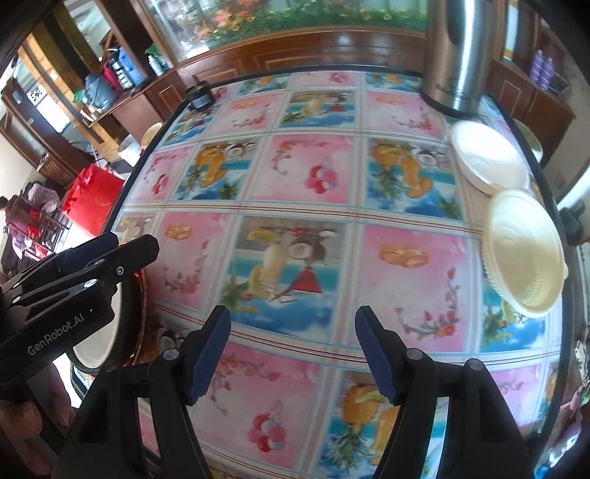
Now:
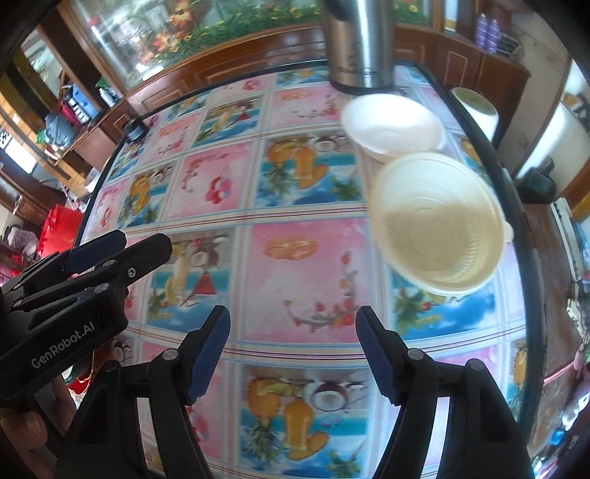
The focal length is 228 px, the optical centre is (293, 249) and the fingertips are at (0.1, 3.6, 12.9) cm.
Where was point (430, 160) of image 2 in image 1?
[521, 198]
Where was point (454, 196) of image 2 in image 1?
[529, 232]
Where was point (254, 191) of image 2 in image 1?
[364, 189]
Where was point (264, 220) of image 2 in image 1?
[378, 222]
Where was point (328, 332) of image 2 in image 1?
[433, 341]
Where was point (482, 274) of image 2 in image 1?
[547, 302]
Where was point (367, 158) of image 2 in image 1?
[465, 181]
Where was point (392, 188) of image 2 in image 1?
[494, 217]
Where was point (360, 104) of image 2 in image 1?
[462, 129]
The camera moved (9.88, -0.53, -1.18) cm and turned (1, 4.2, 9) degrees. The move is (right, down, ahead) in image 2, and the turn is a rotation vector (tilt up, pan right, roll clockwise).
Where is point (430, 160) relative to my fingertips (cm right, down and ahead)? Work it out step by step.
Same point in image 1: (521, 198)
Lens distortion: too large to triangulate
Estimated depth ≈ 18.4 cm
Right of the camera ≈ 13.7 cm
Down from the camera ≈ -9.0 cm
Offset = (right, down, depth) − fingertips = (13.7, -9.0, 18.4) − (0.1, 3.6, 12.9) = (13.6, -12.6, 5.5) cm
Would closing now pinch that exact spot? no
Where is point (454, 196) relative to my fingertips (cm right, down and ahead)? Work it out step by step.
Same point in image 1: (529, 232)
Lens distortion: too large to triangulate
Estimated depth ≈ 19.5 cm
Right of the camera ≈ 17.4 cm
Down from the camera ≈ -5.7 cm
Offset = (right, down, depth) − fingertips = (17.4, -5.7, 19.5) − (0.1, 3.6, 12.9) = (17.3, -9.3, 6.6) cm
Would closing now pinch that exact spot? no
